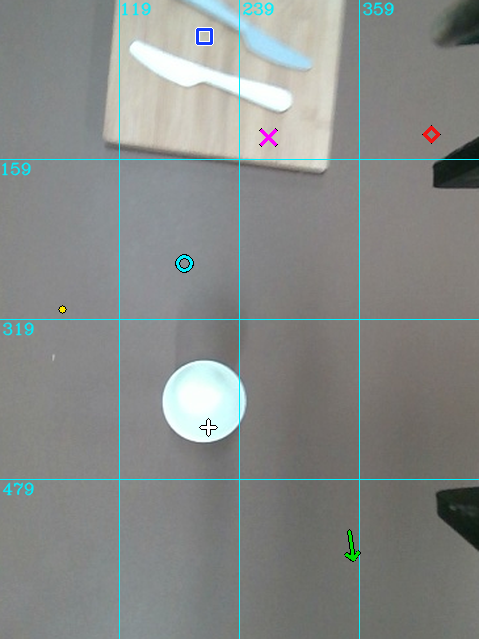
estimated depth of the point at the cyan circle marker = 544 millimetres
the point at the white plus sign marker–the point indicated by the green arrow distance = 241 millimetres
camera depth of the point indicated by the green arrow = 583 millimetres
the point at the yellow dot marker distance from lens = 532 millimetres
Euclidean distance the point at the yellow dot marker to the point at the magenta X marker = 282 millimetres
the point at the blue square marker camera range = 522 millimetres
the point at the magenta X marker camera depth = 536 millimetres
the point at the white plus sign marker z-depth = 521 millimetres
